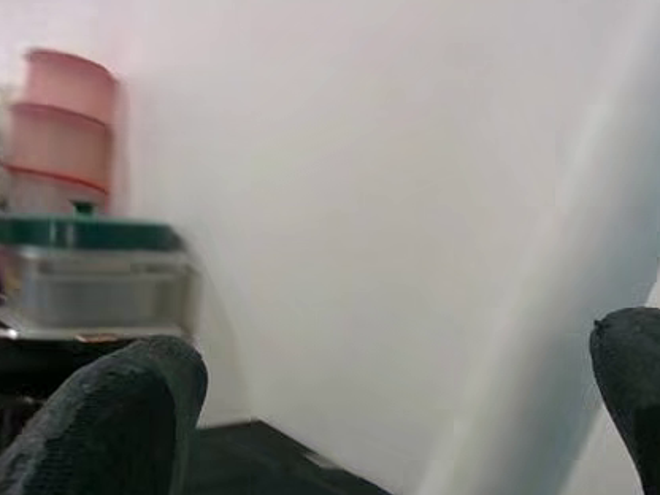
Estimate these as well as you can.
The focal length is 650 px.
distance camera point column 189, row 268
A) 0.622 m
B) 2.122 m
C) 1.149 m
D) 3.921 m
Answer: C
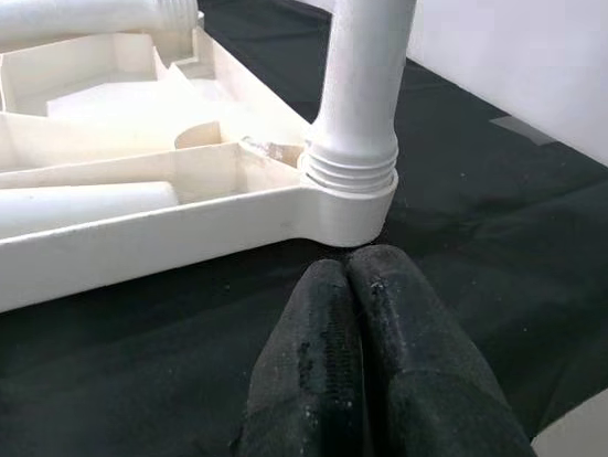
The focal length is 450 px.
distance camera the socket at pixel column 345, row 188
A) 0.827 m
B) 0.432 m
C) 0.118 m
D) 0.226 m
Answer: D
